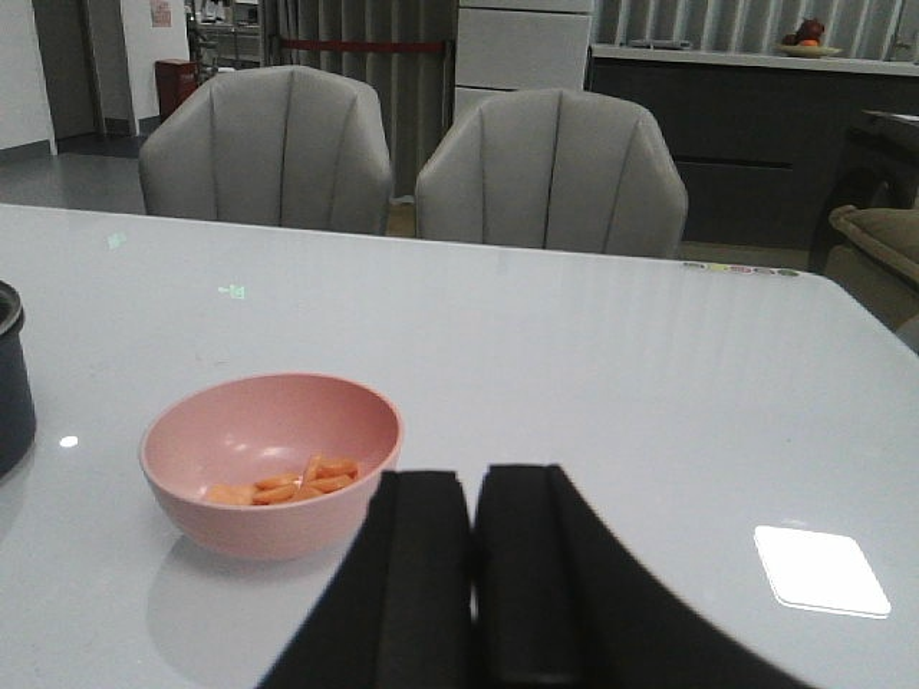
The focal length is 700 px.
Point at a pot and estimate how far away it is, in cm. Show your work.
Pixel: (17, 409)
Edges: (17, 294), (17, 461)
Size in the image = 461 - 294 = 167 px
True size ≈ 10.3 cm
Depth = focal length × true size / size in the image = 700 × 10.3 / 167 = 43.2 cm
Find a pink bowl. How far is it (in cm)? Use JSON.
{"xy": [250, 429], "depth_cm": 42.6}
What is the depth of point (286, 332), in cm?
64.2
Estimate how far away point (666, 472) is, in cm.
46.8
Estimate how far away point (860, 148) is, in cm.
193.4
